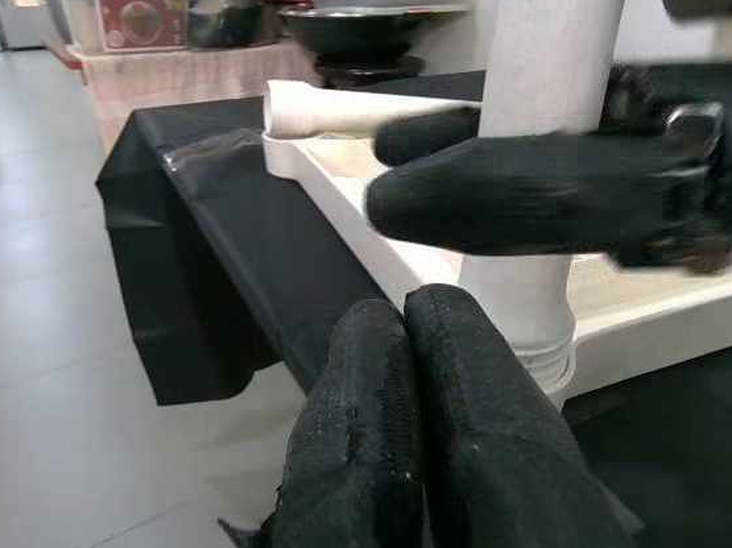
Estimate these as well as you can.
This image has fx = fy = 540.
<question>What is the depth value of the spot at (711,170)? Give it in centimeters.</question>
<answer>12.3 cm</answer>
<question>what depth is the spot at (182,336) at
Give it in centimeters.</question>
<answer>85.5 cm</answer>
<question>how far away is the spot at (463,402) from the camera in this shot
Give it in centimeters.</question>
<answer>6.5 cm</answer>
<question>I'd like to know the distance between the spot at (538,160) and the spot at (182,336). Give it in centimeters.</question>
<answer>80.5 cm</answer>
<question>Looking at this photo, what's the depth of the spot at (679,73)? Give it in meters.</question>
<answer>0.137 m</answer>
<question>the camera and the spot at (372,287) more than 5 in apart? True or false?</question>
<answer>true</answer>
